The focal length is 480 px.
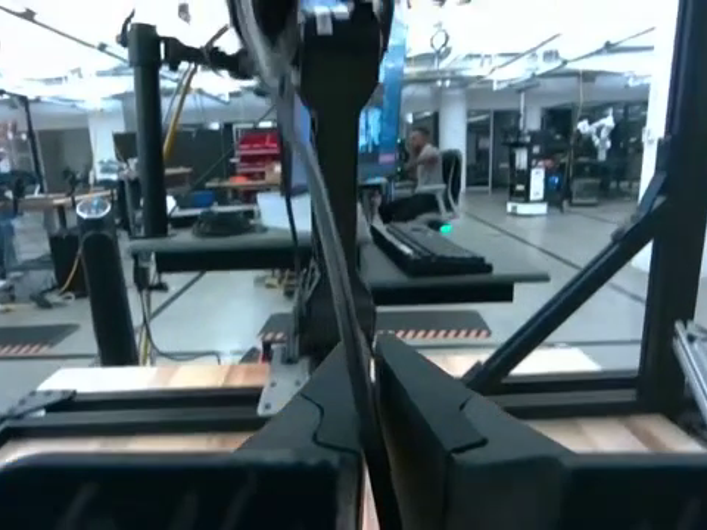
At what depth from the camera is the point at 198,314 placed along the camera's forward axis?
135.14 inches

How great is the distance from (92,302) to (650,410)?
1741 millimetres

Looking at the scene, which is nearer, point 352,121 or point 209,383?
point 352,121

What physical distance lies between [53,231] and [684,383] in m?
4.758

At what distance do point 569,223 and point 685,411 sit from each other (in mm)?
5000

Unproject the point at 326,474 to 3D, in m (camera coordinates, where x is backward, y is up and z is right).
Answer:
(-0.035, -0.015, -0.002)

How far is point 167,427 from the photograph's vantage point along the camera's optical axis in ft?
1.683

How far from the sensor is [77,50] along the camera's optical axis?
4.410m

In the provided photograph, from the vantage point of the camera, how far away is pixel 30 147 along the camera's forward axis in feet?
14.198

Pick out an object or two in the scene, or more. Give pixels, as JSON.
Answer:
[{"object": "handle", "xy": [343, 280]}]

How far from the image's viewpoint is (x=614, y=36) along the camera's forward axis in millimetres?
4872

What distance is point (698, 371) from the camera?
0.490m

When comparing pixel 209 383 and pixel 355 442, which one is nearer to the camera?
pixel 355 442

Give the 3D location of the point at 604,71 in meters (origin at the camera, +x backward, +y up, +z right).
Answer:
(-5.071, 2.008, 2.594)

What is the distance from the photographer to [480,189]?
17.649 feet

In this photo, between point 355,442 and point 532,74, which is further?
point 532,74

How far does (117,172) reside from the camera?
492.5cm

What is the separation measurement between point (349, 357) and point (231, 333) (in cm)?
311.5
